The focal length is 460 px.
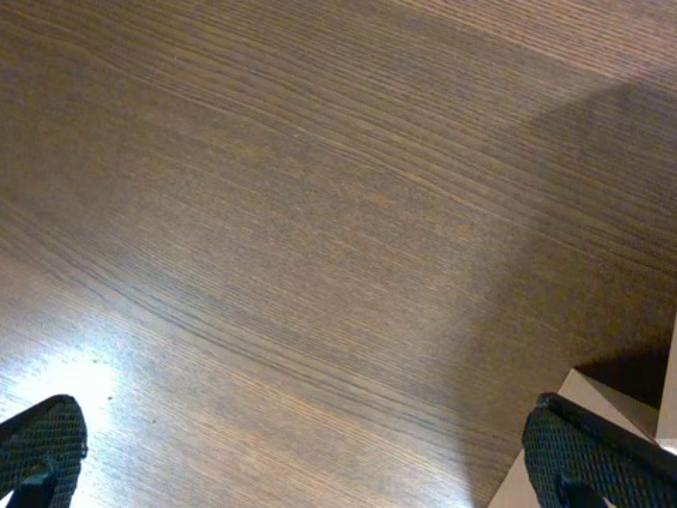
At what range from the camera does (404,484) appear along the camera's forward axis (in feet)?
1.114

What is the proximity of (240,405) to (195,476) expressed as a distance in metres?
0.074

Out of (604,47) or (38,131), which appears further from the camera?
(38,131)

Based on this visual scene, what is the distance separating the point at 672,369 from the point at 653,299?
0.095 metres

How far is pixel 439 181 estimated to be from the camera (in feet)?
1.024

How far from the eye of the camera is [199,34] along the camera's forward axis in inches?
12.59

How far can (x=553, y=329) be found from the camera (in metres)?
0.314

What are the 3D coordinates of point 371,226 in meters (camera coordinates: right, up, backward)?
(0.022, 0.019, -0.321)

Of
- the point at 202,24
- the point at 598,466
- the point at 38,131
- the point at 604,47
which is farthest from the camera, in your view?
the point at 38,131

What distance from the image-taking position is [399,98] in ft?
1.013

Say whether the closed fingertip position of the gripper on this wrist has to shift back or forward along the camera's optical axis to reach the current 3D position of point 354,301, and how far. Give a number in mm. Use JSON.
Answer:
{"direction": "forward", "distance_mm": 233}

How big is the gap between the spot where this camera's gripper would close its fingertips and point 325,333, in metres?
0.240

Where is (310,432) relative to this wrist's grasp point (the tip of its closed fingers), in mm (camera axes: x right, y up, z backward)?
(-15, -100, -249)

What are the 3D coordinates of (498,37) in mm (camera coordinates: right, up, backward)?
(102, 139, -298)

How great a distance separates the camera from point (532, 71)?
11.72 inches

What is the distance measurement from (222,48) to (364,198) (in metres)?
0.146

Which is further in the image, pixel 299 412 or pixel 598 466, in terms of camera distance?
pixel 299 412

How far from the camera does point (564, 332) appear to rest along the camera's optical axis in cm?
31.4

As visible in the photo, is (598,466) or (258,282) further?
(258,282)

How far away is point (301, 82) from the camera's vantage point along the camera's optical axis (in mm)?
315

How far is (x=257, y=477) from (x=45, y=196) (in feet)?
0.909

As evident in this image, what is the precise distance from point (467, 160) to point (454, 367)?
0.143 meters

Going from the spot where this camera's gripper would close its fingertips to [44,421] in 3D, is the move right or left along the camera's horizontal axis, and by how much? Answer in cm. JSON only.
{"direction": "left", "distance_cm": 4.7}

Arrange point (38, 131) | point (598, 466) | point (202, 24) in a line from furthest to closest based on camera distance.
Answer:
1. point (38, 131)
2. point (202, 24)
3. point (598, 466)

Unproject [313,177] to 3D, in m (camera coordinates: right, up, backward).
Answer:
(-0.018, 0.054, -0.322)

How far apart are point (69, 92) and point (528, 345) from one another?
1.253 feet

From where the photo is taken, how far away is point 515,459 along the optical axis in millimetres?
328
